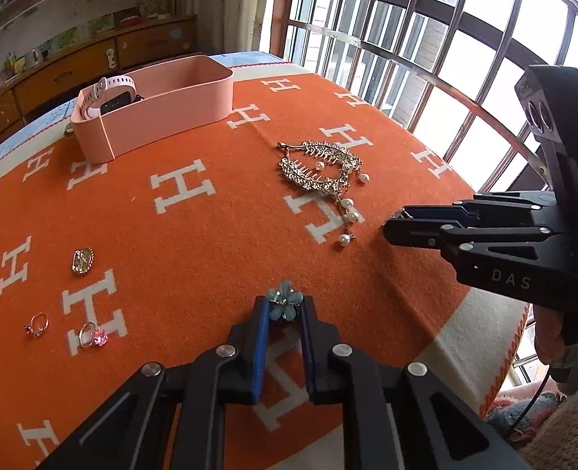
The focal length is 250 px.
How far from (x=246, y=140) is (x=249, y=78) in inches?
7.22

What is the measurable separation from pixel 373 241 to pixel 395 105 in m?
0.541

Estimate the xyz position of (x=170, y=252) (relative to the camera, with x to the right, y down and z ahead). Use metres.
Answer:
(-0.073, 0.011, 0.140)

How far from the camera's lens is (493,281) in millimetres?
75

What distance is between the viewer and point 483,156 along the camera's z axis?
392 mm

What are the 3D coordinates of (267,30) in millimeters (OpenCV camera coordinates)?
(-59, -579, 520)

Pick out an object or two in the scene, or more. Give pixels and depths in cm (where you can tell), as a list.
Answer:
- orange blanket (211, 232): 15.2 cm
- pink box (171, 104): 18.3 cm
- pink watch (107, 94)
- gold pearl combs (324, 168): 20.4 cm
- blue flower clip (284, 303): 12.2 cm

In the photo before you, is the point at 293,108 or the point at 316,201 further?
the point at 293,108

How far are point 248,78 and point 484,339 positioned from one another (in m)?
0.422

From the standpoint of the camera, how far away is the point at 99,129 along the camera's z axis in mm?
152

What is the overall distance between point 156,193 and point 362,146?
0.199 meters

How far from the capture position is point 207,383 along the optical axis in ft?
0.192

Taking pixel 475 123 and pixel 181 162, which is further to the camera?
pixel 475 123

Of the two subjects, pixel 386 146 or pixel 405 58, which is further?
pixel 405 58

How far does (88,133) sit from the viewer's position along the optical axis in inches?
5.84

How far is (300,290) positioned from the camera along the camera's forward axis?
139 millimetres

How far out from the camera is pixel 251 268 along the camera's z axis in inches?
5.61

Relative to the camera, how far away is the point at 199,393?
0.176 feet
